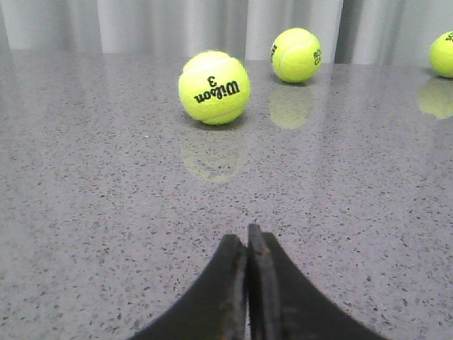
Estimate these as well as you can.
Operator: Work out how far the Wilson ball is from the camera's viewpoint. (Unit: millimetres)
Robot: 339 mm
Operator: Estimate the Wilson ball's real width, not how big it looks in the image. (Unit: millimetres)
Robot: 65 mm
